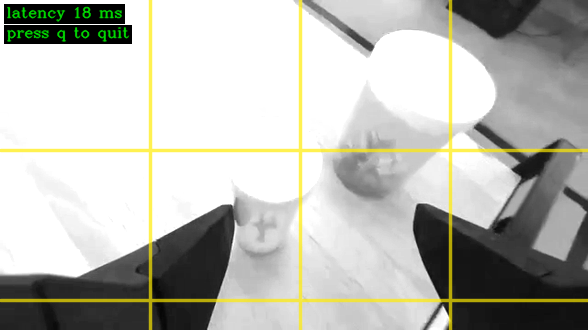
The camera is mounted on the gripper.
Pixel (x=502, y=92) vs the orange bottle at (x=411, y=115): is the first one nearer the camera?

no

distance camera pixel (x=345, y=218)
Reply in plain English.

Looks like 0.140m.

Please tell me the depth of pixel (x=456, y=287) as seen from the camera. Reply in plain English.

Depth: 0.082m.

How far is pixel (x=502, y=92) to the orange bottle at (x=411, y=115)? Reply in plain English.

approx 2.109m

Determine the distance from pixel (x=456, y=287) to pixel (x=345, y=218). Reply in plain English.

The distance is about 0.063m.

